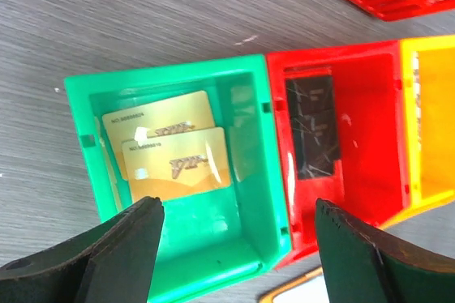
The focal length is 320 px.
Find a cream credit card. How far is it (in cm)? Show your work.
Location: (187, 113)
Endpoints: (112, 148), (211, 113)
Span in the image = √((211 - 112)² + (148 - 113)²) = 105 px
Physical span ≈ 8.6 cm
Distance = focal length × physical span / span in the image = 320 × 8.6 / 105 = 26.2 cm
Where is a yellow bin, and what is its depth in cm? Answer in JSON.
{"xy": [450, 69], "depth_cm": 32.9}
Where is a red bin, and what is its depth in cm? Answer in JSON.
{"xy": [360, 173], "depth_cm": 31.7}
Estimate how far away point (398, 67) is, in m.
0.255
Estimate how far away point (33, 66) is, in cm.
22.6
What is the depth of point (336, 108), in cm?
32.2
